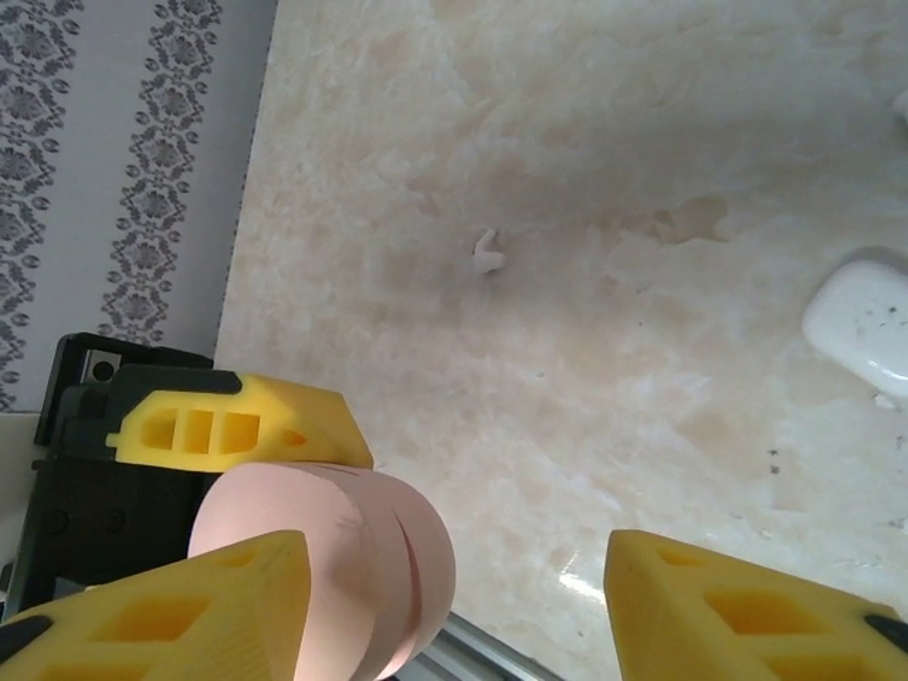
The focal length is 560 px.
Determine if the white case at (x=864, y=319) is positioned left of the end effector. Yes or no?
Answer:
No
What's the camera's distance to the white case at (x=864, y=319) in inches? Number only.
Answer:
9
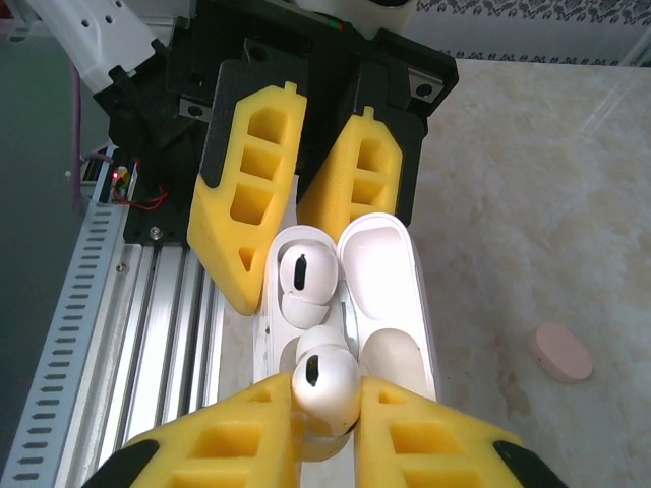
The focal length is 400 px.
Determine if the case at (x=382, y=259) is positioned left of the end effector. Yes or no?
Answer:
No
What's the camera's distance to the case at (x=382, y=259) in inches? Number only.
Answer:
4
